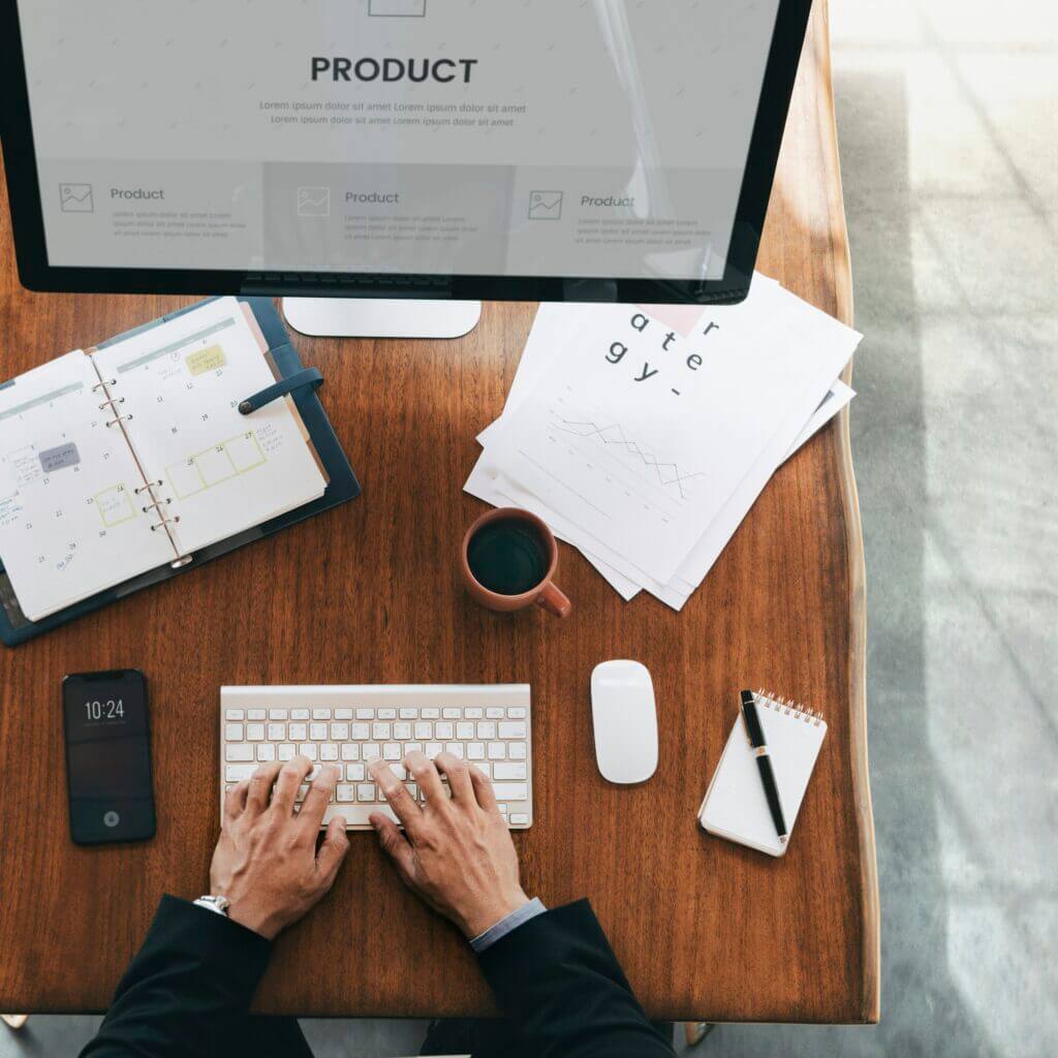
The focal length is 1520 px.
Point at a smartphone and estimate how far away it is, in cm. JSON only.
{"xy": [106, 757], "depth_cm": 133.0}
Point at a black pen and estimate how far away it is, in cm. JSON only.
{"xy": [763, 763], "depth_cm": 135.1}
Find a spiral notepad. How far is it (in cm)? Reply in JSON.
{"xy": [743, 776], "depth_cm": 135.2}
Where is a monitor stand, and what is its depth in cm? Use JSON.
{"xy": [380, 316], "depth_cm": 146.2}
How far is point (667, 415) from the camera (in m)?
1.431
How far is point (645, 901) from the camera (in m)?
1.326
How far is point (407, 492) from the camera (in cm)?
141.5
